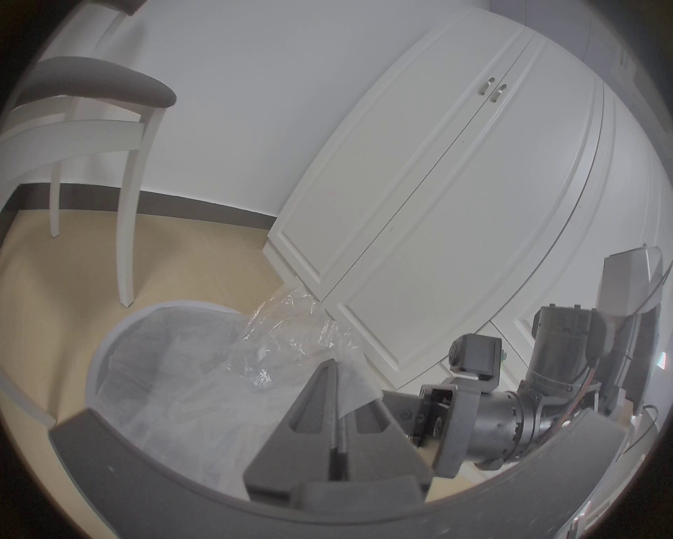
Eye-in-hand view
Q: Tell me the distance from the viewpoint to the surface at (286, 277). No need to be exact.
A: Depth: 741 millimeters.
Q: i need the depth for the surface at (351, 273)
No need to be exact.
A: It's 579 millimeters away.
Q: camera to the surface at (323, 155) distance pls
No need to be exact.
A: About 621 millimeters from the camera.
